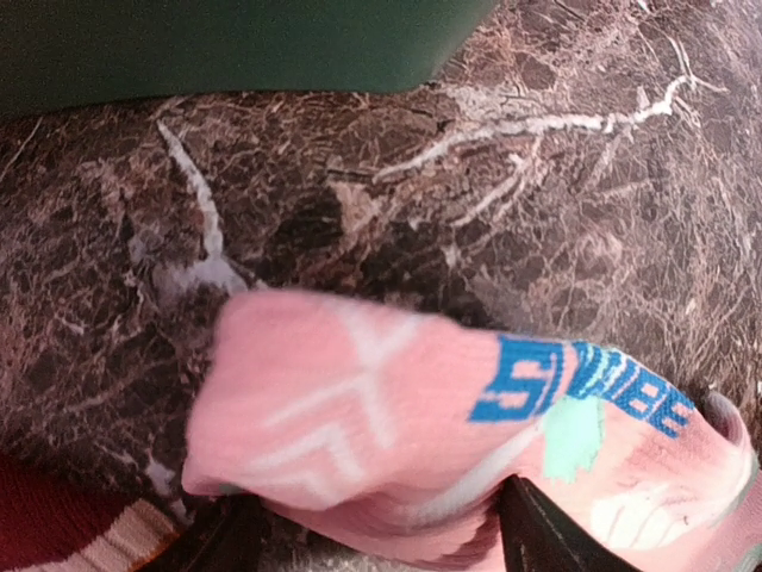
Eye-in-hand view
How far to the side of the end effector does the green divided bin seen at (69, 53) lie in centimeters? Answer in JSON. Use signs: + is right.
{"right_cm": -7.0}
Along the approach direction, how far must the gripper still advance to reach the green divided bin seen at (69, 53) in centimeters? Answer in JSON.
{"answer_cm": 1.7}
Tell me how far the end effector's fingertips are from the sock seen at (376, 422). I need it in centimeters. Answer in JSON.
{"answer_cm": 2.5}
